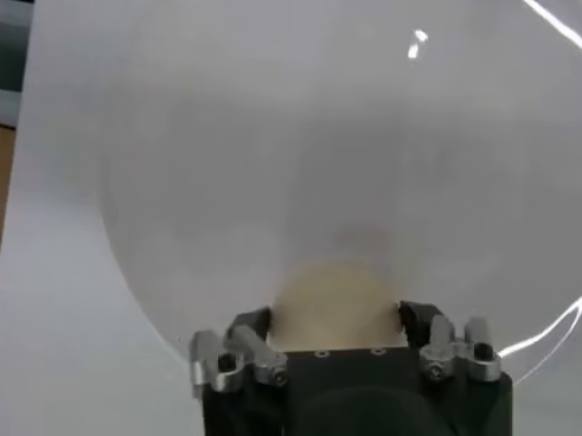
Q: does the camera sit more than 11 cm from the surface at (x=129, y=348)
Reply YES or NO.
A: YES.
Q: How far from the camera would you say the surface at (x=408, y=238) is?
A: Looks like 24.1 cm.
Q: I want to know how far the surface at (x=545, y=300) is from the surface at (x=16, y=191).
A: approx 33.6 cm
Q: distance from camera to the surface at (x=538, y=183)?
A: The depth is 23.7 cm.
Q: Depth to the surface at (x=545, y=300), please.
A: It's roughly 23.7 cm from the lens.
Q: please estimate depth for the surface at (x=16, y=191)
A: I'd estimate 24.6 cm.
